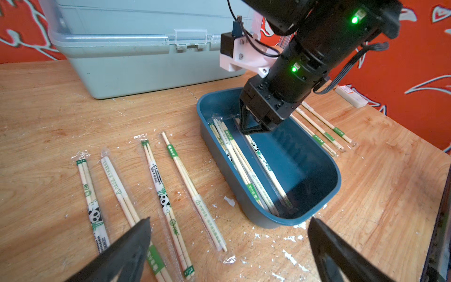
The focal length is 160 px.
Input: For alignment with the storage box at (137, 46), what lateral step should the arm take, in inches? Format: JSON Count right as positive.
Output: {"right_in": -6.3}
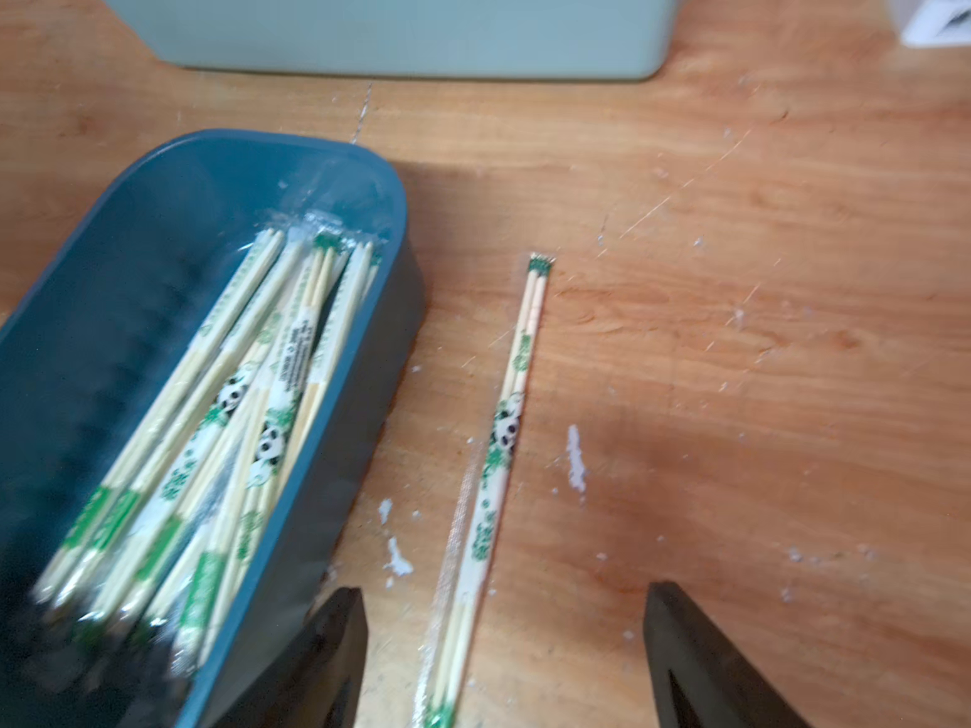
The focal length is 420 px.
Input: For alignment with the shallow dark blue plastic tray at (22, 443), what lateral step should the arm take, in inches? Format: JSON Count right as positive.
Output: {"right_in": -8.9}
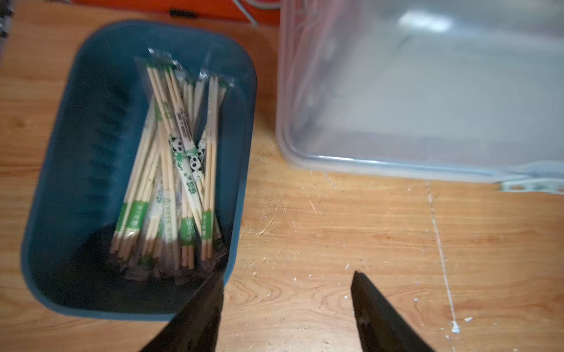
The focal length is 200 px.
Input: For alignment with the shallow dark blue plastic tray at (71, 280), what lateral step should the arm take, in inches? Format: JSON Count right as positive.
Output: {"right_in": -7.3}
